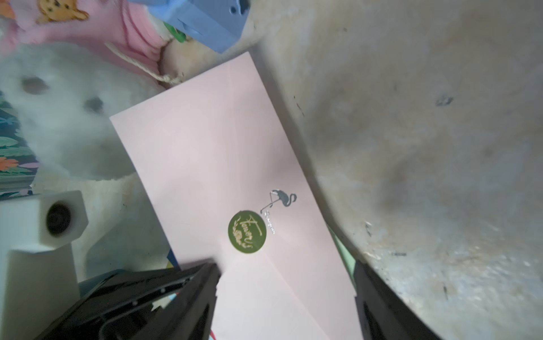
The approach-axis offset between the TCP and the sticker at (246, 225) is 0.04 metres.
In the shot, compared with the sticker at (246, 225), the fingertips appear lower.
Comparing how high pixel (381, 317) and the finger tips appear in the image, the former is lower.
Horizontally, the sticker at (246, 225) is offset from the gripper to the left.
